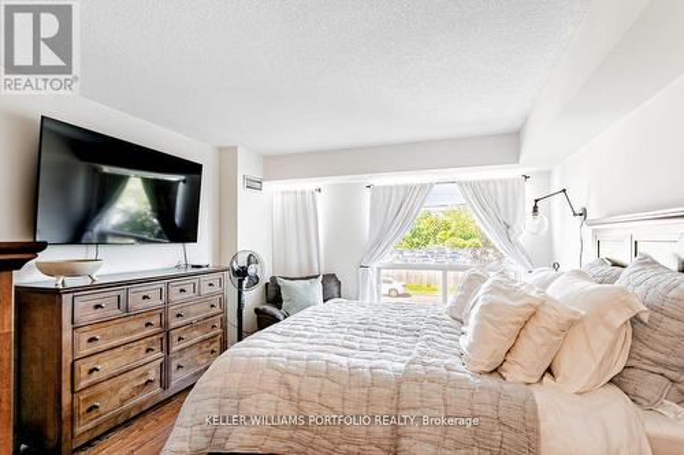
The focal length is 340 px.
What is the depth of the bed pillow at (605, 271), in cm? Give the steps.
Endpoints: (587, 263), (618, 279)
Real span ≈ 20.1 cm
Span in pixels = √((618 − 587)² + (279 − 263)²) = 35 px
Depth = focal length × real span / span in pixels = 340 × 20.1 / 35 = 195.3 cm
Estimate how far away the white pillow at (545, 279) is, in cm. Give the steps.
Endpoints: (523, 281), (561, 272)
Real span ≈ 25.0 cm
Span in pixels = √((561 − 523)² + (281 − 272)²) = 39 px
Depth = focal length × real span / span in pixels = 340 × 25.0 / 39 = 217.9 cm
